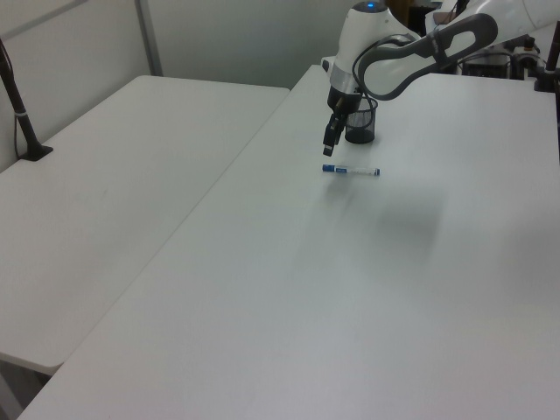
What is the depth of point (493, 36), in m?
0.910
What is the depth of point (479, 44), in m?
0.919
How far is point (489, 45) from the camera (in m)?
0.926
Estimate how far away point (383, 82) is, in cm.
99.8
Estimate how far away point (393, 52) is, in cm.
97.8
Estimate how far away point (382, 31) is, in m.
1.059
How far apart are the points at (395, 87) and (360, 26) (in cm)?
15.1
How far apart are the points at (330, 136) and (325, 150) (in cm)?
6.4
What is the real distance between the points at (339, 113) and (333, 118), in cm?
1.9
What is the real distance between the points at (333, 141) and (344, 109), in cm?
7.5
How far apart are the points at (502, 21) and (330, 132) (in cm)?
42.0
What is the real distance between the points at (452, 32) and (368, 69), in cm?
16.0
